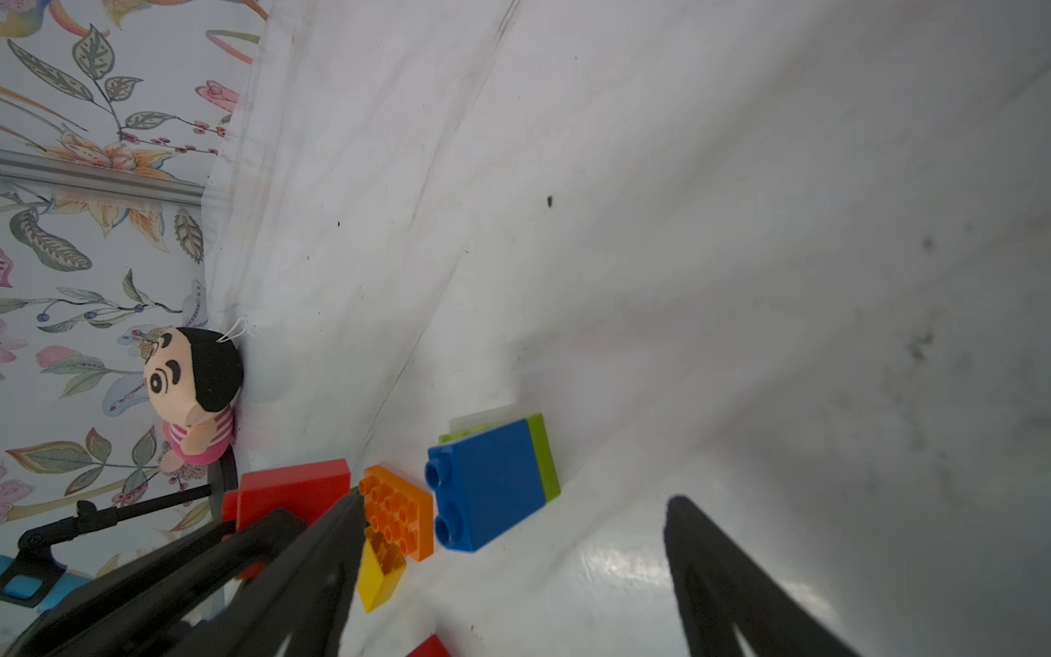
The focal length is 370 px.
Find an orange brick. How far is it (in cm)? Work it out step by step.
Pixel: (399, 507)
Endpoints: (383, 537), (413, 485)
Apparent size = sqrt((413 - 383)**2 + (537 - 485)**2) = 60 px
Real size ~ 3.6 cm
Distance from the camera = focal length * real size / apparent size = 370 * 3.6 / 60 = 22.2 cm
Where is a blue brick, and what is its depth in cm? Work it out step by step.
Pixel: (483, 471)
Endpoints: (437, 504), (539, 473)
Apparent size = sqrt((539 - 437)**2 + (504 - 473)**2) = 107 px
Real size ~ 3.8 cm
Distance from the camera = focal length * real size / apparent size = 370 * 3.8 / 107 = 13.1 cm
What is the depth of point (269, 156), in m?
0.40
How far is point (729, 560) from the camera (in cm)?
7.2
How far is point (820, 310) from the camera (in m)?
0.09
